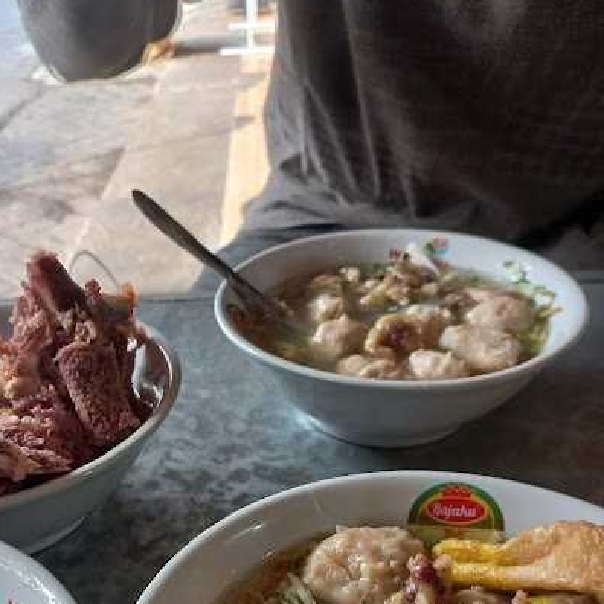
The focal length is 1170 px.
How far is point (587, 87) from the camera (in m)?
0.726
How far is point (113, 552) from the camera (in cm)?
50.6
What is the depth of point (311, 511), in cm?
45.3
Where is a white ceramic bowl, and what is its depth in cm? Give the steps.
Position in the image: (401, 397)
Edge pixels: (234, 342), (578, 336)
Apparent span = sqrt((578 - 234)**2 + (342 - 336)**2) = 344 px
Physical span ~ 15.6 cm
Distance from the camera = focal length * physical span / apparent span = 1170 * 15.6 / 344 = 53.1 cm
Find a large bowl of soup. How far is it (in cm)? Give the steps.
Position in the image: (404, 330)
Edge pixels: (224, 333), (584, 324)
Apparent span = sqrt((584 - 224)**2 + (333 - 324)**2) = 360 px
Physical span ~ 18.2 cm
Distance from the camera = focal length * physical span / apparent span = 1170 * 18.2 / 360 = 59.1 cm
